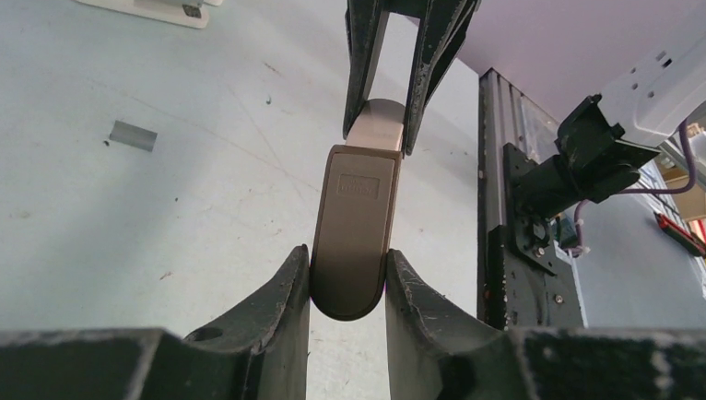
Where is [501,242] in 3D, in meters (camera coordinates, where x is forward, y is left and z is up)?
(0.431, -0.162, -0.047)

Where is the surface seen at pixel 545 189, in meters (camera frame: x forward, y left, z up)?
(0.461, -0.224, 0.012)

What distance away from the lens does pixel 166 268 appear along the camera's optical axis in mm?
231

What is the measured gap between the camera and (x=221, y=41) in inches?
14.37

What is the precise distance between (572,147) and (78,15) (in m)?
0.469

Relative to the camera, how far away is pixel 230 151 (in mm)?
303

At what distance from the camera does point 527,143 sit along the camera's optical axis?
0.615 meters

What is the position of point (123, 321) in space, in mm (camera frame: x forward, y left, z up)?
(205, 120, -64)

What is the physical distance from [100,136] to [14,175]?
0.052 meters

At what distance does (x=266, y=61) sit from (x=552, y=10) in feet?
1.657

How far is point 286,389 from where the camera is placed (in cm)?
7.9

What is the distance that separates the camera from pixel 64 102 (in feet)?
0.826

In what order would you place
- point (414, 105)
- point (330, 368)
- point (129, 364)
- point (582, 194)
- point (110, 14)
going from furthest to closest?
point (582, 194), point (110, 14), point (330, 368), point (414, 105), point (129, 364)

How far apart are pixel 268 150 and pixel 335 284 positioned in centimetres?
21.0

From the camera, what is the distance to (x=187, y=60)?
1.077 feet

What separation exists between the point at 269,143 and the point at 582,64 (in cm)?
61.5

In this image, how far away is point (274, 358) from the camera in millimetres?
66

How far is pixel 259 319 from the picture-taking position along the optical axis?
0.263 ft

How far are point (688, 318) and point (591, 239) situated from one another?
0.227 metres

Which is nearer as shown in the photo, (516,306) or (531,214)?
(516,306)

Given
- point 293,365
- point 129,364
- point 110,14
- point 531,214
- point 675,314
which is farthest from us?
point 675,314

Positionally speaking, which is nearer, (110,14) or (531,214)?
(110,14)

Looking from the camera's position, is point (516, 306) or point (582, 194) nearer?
point (516, 306)
